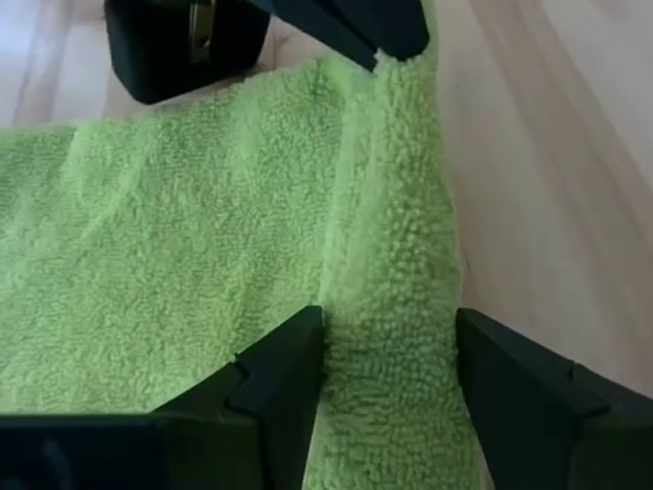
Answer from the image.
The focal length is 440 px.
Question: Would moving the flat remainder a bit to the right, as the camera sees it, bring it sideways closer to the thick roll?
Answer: Yes

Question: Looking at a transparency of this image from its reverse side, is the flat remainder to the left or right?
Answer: Right

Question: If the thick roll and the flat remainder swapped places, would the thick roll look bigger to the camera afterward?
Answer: No

